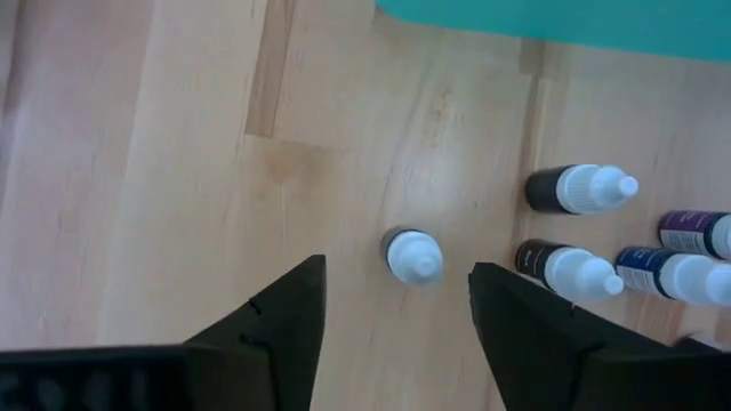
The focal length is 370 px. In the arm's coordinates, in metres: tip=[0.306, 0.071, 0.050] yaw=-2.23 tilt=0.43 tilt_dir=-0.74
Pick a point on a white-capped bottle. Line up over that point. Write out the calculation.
White-capped bottle: pixel (412, 254)
Spot straight below the gripper: (401, 272)
Offset right in the picture ≈ 0.004 m
Offset up in the picture ≈ 0.005 m
Picture right, in the arm's axes = (cos(yaw), sin(yaw)) = (cos(-2.23), sin(-2.23)) = (-0.612, -0.790)
Picture up, in the arm's axes = (-sin(yaw), cos(yaw)) = (0.790, -0.612)
Move = offset right × picture right + offset up × picture up = 0.004 × (-0.612, -0.790) + 0.005 × (0.790, -0.612) = (0.002, -0.006) m
Target = tip + move = (0.306, 0.071) + (0.002, -0.006) = (0.308, 0.065) m
Distance to move = √(0.002² + (-0.006)²) = 0.006 m
Already lined up (within 0.02 m)? 0.006 < 0.02, so yes
